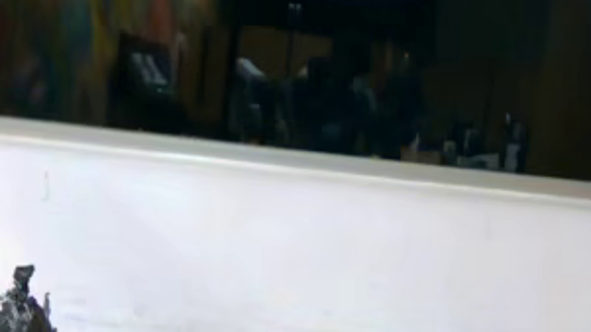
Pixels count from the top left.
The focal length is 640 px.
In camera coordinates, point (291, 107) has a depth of eighty-four centimetres.
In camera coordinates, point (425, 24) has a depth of eighty-one centimetres.
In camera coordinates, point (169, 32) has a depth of eighty-three centimetres.
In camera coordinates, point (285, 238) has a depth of eighty-two centimetres.
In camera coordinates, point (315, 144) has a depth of eighty-four centimetres.
